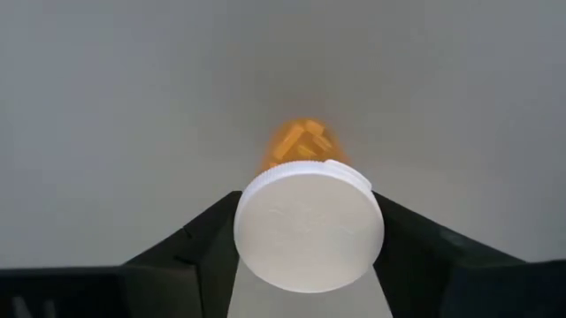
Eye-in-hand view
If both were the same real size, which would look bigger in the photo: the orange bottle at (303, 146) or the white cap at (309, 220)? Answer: The white cap.
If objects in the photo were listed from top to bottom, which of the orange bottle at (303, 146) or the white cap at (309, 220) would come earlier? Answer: The orange bottle.
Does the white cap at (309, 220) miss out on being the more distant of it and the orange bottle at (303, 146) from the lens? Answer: Yes.
